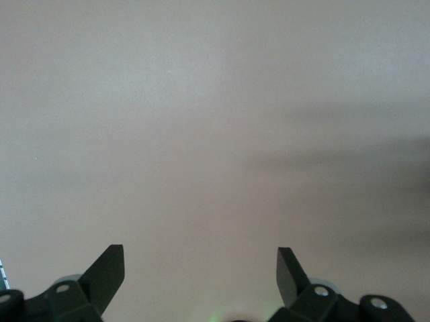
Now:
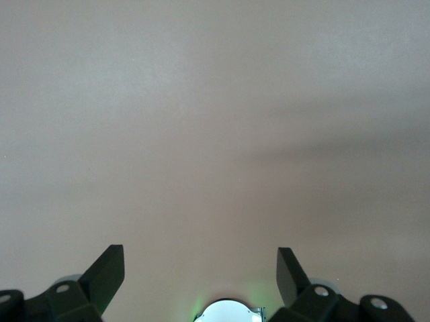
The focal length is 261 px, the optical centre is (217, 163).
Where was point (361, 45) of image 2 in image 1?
[413, 70]
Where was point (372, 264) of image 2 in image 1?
[406, 304]
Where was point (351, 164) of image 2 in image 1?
[391, 195]
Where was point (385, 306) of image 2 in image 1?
on the gripper
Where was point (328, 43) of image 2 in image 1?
[376, 66]
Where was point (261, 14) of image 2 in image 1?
[306, 31]
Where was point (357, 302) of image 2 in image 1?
on the gripper
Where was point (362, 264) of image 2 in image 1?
hidden
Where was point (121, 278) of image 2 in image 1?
on the gripper
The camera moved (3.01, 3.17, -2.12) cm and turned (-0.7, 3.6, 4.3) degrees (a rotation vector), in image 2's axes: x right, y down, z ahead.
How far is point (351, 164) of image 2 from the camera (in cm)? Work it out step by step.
Match in image 1: (391, 195)
Lens distortion: small
With the camera's turn undone = (391, 195) rotated by (0.7, -3.6, -4.3) degrees = (370, 179)
Parallax in x = 370 - 351 = 19 px
Pixels from centre = 370 - 217 = 153 px
Depth = (focal length · move right - pixels from centre · move ahead) / parallax = (261 · 3.01 - 153 · (-2.12)) / 19 = (785.61 - (-324.36)) / 19 = 1109.97 / 19 = 58.4 cm
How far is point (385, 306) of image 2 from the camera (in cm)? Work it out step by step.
Match in image 1: it moves with the camera, so can't triangulate
Estimated depth ≈ 9.3 cm
